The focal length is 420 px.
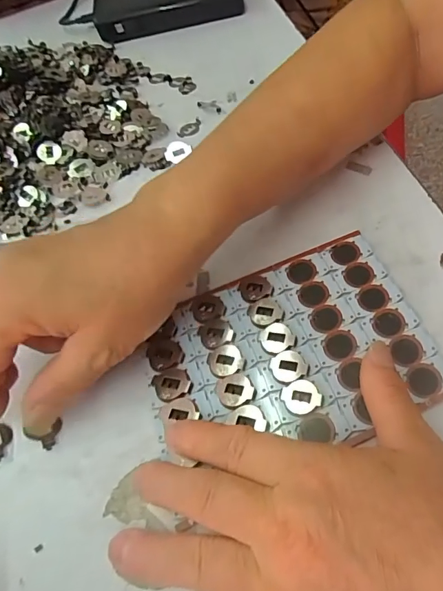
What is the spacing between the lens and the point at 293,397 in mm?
211

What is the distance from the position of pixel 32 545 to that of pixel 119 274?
130mm

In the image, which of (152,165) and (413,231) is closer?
(413,231)

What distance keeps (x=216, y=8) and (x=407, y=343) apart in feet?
1.365

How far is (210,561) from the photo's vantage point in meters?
0.172

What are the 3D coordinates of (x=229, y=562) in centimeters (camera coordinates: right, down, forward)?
(0.6, 10.2, 16.9)

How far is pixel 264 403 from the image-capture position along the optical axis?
21.7cm

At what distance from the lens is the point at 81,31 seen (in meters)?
0.482

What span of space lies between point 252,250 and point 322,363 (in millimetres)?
89

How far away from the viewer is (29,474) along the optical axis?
0.783ft

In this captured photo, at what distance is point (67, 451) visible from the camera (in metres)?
0.240

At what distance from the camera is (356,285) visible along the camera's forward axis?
0.235 meters

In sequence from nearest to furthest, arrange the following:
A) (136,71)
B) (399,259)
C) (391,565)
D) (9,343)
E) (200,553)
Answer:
(391,565), (200,553), (9,343), (399,259), (136,71)

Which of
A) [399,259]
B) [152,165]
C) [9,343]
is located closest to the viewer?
[9,343]

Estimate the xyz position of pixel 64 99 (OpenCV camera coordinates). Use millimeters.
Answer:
(-126, -170, 390)

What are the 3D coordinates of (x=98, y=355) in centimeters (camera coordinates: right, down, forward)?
(-5.2, 2.7, 21.5)

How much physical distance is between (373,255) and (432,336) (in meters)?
0.062

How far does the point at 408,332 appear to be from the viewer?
212 millimetres

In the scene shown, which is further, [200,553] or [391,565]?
[200,553]

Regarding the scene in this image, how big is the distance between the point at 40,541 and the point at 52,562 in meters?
0.011

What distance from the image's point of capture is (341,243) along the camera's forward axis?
25.3cm

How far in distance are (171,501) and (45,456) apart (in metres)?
0.084

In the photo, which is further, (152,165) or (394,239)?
(152,165)
